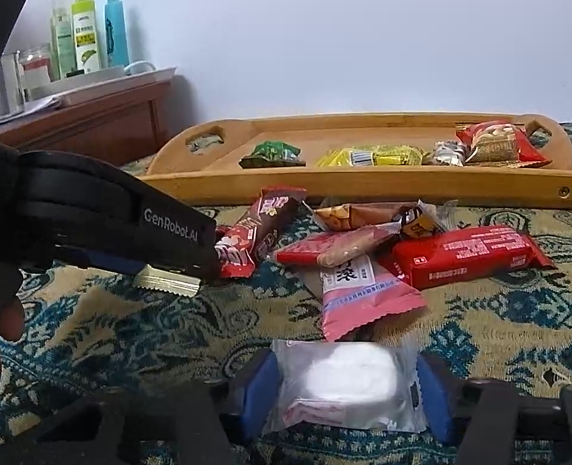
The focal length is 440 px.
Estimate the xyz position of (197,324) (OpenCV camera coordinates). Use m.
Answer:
(-0.045, 0.045, 0.216)

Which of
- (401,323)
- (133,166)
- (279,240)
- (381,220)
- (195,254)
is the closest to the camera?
(195,254)

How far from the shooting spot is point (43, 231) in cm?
12.0

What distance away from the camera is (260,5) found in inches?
28.35

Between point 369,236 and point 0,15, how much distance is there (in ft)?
0.58

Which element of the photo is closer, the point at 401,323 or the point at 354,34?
the point at 401,323

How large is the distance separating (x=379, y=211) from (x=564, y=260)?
0.360 ft

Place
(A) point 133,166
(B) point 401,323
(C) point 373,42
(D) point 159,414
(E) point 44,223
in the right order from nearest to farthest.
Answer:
(D) point 159,414, (E) point 44,223, (B) point 401,323, (A) point 133,166, (C) point 373,42

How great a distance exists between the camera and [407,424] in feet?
0.47

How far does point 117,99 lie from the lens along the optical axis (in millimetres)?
627

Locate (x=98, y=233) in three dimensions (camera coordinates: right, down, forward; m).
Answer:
(-0.055, 0.000, 0.122)

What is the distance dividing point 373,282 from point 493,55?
61.9 centimetres

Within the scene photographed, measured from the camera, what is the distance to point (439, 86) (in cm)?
68.5

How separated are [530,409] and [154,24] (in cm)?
90.3

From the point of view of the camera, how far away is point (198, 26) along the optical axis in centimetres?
76.9

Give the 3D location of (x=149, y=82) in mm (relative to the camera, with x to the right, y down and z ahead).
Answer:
(-246, -263, 730)

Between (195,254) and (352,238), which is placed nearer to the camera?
(195,254)

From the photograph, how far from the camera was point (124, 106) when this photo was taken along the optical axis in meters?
0.65

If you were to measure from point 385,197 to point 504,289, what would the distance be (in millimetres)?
122

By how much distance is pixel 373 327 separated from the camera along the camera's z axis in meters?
0.19

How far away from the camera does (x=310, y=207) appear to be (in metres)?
0.32

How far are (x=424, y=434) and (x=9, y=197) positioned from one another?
6.15 inches

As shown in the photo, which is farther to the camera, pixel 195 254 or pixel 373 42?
pixel 373 42
